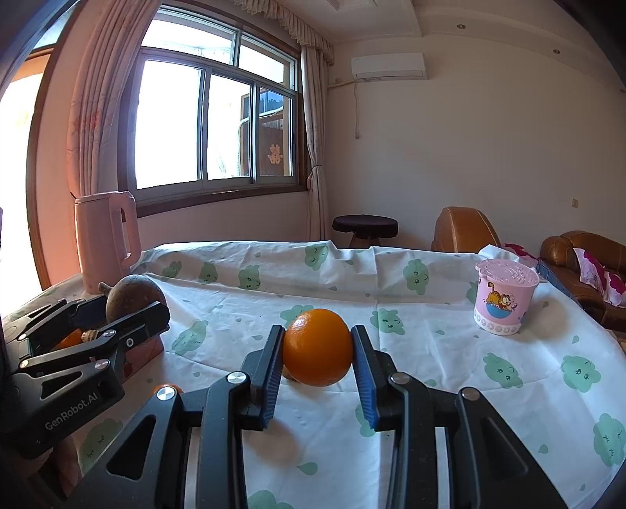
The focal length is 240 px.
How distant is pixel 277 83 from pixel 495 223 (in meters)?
2.46

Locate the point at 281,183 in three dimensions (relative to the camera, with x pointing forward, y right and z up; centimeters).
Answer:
(211.2, -32.2, 80.3)

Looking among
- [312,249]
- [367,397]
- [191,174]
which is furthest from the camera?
[191,174]

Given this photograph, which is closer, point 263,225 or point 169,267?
point 169,267

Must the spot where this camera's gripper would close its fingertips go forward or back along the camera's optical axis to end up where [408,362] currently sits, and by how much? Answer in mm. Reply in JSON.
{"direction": "forward", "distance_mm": 101}

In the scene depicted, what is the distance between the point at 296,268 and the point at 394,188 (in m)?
2.16

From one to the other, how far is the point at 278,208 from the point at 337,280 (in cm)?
177.7

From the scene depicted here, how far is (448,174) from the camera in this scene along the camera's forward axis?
192.6 centimetres

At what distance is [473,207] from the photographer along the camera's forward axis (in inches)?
74.75

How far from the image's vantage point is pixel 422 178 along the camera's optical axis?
6.781 ft

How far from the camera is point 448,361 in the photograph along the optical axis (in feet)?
0.74

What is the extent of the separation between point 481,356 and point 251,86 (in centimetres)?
220.8

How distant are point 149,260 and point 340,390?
0.50 m

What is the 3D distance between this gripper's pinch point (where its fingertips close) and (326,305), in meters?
0.23

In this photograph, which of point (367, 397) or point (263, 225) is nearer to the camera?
point (367, 397)

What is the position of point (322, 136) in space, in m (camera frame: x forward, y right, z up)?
(2.165, 0.072, 1.342)

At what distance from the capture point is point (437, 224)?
1.72 m

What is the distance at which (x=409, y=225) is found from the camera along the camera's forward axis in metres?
2.28

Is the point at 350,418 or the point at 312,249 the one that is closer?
the point at 350,418

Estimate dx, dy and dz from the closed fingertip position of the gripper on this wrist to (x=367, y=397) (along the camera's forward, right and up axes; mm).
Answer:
(-56, 17, -7)

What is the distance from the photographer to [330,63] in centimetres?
200.1

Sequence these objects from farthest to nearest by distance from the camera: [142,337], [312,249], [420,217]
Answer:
[420,217], [312,249], [142,337]

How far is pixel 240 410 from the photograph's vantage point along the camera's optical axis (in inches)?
2.49

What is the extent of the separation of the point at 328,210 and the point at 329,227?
0.771 feet

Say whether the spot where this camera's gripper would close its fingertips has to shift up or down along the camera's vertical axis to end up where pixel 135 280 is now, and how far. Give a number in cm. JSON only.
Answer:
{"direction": "up", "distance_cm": 2.9}

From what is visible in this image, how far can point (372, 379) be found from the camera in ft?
0.24

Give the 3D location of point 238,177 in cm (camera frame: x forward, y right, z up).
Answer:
(166.5, -59.1, 69.7)
